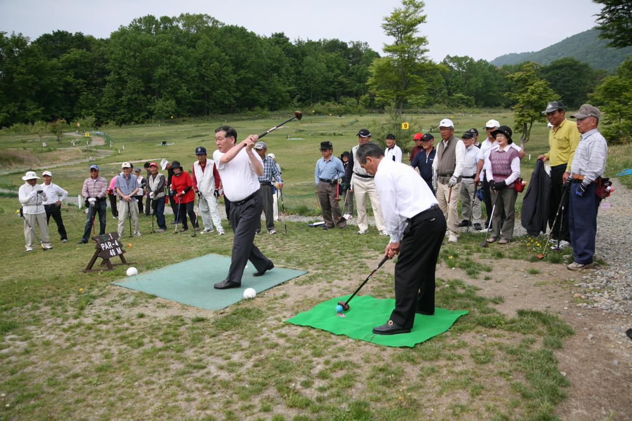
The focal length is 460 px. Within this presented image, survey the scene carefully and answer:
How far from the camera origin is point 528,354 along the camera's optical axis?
4684 millimetres

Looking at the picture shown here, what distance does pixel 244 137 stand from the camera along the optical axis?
156 ft

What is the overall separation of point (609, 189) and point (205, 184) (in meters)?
9.30

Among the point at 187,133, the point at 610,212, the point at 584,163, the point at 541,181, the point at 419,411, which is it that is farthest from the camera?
the point at 187,133

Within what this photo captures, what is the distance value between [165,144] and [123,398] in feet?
144

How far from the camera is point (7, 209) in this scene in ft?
61.4

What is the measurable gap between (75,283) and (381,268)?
5.57 m

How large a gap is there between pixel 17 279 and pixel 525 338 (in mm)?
9106

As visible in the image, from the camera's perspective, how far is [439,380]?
436cm

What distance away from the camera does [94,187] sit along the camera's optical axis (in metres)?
12.7

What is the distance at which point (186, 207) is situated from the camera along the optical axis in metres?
13.5

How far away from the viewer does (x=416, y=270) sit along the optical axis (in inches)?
208

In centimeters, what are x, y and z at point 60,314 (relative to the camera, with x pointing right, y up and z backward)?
(-378, -154, -681)

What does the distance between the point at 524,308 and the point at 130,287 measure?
20.4 ft

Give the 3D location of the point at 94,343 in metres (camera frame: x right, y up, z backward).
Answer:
(-2.78, -1.66, -5.75)

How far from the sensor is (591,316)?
5.61 metres

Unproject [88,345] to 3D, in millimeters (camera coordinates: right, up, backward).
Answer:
(-2816, -1674, -5699)

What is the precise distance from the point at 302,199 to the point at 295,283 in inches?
423

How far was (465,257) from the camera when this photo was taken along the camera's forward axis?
863cm

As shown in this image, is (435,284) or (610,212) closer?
(435,284)

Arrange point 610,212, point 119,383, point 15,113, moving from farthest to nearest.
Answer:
point 15,113 → point 610,212 → point 119,383

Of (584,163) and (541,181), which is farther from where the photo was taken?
(541,181)

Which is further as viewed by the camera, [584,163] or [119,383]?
[584,163]
